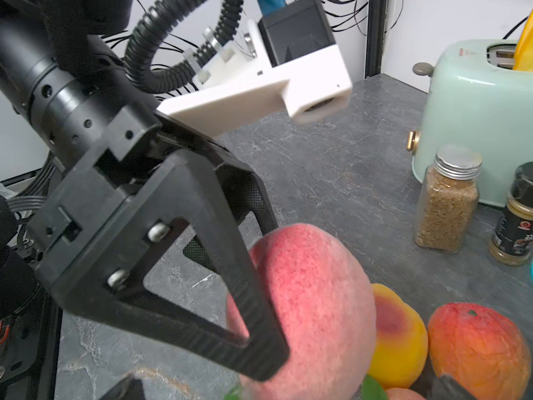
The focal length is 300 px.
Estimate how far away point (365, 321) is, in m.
0.123
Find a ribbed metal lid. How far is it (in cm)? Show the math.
Pixel: (457, 161)
Opposite edges: (454, 178), (461, 146)
Span in pixels = sqrt((461 - 454)**2 + (178 - 146)**2) = 33 px
Physical span ~ 3.4 cm
Depth = focal length * physical span / span in pixels = 300 * 3.4 / 33 = 30.9 cm
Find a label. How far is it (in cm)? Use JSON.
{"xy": [517, 230], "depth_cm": 30.6}
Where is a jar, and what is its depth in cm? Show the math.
Pixel: (448, 198)
Opposite edges: (436, 248), (461, 147)
Span in pixels = sqrt((461 - 436)**2 + (248 - 147)**2) = 104 px
Physical span ~ 11.4 cm
Depth = focal length * physical span / span in pixels = 300 * 11.4 / 104 = 32.9 cm
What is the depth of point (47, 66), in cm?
13.8
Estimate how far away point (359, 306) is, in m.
0.121
